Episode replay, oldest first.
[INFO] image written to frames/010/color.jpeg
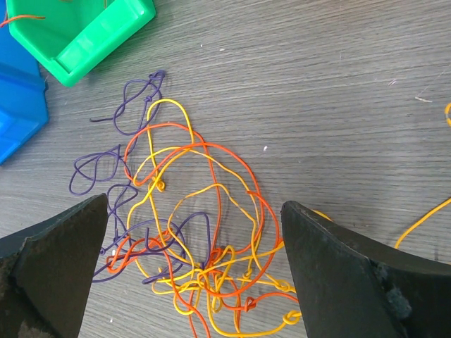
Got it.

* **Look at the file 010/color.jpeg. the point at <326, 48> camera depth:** 21 centimetres.
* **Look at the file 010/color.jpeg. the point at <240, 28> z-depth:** 24 centimetres.
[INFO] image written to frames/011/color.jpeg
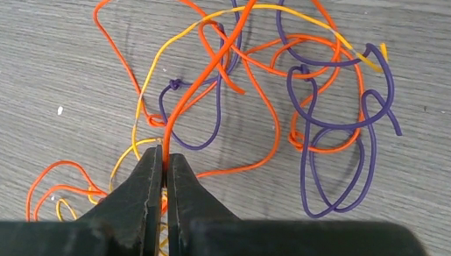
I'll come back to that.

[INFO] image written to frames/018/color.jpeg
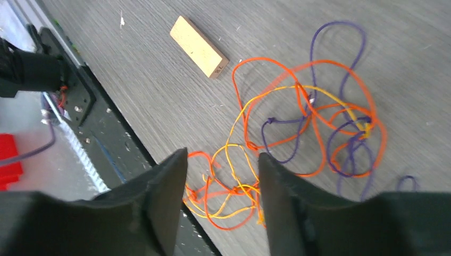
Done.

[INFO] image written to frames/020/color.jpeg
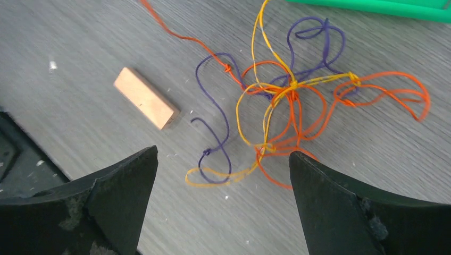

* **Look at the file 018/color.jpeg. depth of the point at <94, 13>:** 35 centimetres.
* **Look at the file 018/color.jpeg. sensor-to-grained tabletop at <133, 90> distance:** 32 centimetres.
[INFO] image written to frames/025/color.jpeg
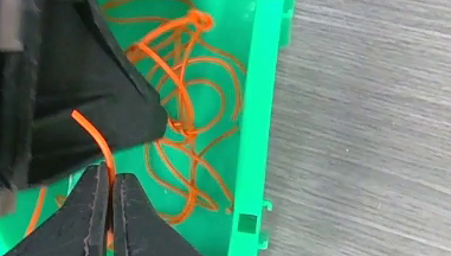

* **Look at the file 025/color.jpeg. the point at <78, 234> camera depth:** 9 centimetres.
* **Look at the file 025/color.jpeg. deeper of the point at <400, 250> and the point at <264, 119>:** The point at <400, 250>.
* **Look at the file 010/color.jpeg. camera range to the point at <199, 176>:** 25 centimetres.
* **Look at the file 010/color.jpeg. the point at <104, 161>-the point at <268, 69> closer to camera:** The point at <268, 69>.
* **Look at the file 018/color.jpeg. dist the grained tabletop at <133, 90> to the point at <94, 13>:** 15 centimetres.
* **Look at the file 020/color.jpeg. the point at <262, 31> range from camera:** 21 centimetres.
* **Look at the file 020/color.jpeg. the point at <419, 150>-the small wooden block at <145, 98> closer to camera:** The point at <419, 150>.
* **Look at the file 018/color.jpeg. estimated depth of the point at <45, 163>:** 47 centimetres.
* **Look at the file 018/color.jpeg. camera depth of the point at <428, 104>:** 16 centimetres.
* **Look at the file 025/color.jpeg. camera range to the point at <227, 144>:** 27 centimetres.
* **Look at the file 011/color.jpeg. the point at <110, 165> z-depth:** 24 centimetres.
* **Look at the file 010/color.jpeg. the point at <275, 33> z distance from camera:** 23 centimetres.
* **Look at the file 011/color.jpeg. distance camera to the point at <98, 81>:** 23 centimetres.
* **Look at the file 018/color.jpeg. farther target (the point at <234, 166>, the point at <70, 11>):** The point at <70, 11>.
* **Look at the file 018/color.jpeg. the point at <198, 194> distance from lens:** 27 centimetres.
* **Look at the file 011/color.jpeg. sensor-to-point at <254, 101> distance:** 21 centimetres.
